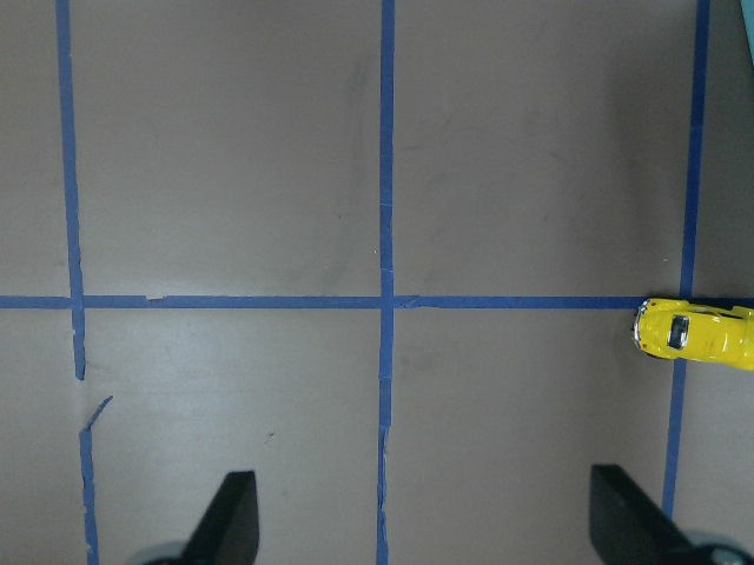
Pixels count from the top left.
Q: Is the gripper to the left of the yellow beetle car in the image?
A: yes
